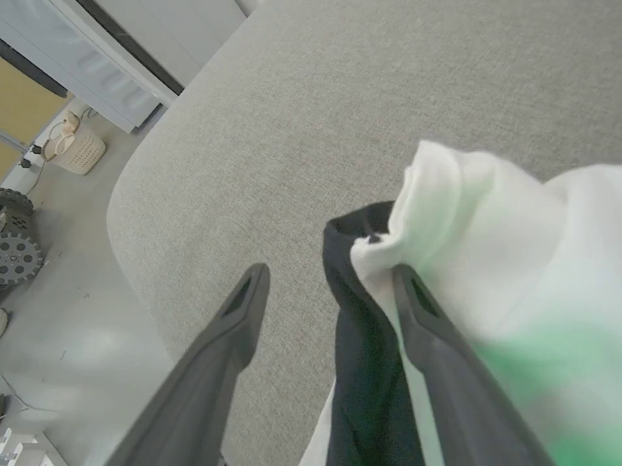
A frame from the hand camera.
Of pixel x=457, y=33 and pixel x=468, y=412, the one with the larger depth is pixel x=457, y=33.
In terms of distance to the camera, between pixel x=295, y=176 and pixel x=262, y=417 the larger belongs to pixel x=295, y=176.
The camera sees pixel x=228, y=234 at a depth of 9.4 inches.
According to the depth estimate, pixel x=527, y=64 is 6.9 inches from the camera.
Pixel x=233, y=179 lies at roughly 10.3 inches from the camera.
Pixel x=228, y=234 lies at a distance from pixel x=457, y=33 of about 8.6 inches.
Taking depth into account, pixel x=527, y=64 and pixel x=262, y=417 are 9.8 inches apart.
